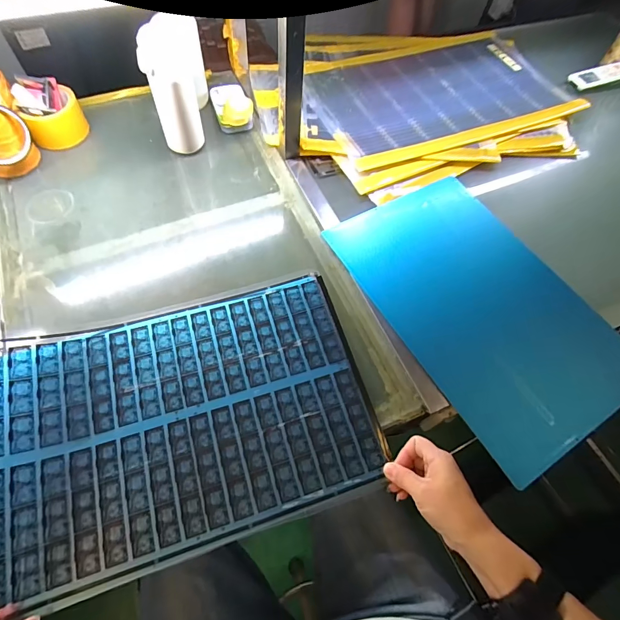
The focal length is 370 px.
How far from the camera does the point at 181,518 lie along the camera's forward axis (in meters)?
0.41

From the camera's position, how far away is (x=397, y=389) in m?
0.50

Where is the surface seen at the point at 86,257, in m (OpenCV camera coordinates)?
(-0.334, -0.078, 0.557)

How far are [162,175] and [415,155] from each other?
45.8cm

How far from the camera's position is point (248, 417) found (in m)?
0.47

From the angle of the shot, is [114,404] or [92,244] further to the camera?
[92,244]

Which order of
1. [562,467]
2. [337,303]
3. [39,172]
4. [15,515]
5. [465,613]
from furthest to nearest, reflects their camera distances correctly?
1. [562,467]
2. [39,172]
3. [337,303]
4. [15,515]
5. [465,613]

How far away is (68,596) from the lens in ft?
1.21

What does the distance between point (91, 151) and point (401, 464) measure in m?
0.71

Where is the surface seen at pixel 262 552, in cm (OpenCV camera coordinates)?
(-13.4, 69.0, 106.1)

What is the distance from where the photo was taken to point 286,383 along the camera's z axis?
48.7 cm

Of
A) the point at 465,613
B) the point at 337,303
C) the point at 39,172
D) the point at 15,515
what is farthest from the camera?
the point at 39,172

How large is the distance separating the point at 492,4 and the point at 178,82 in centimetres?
177.6

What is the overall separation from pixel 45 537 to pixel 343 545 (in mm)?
343

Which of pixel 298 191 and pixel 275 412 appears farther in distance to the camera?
pixel 298 191

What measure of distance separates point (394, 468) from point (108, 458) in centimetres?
33.2

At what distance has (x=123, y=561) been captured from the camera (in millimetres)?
386

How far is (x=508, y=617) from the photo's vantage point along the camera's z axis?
331mm

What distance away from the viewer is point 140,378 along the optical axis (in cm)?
47.4

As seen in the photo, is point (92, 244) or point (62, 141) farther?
point (62, 141)

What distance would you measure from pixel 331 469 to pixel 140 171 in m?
0.58

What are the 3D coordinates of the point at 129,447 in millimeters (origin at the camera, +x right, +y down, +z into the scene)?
(-212, 161, 437)

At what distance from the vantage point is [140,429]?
0.45m
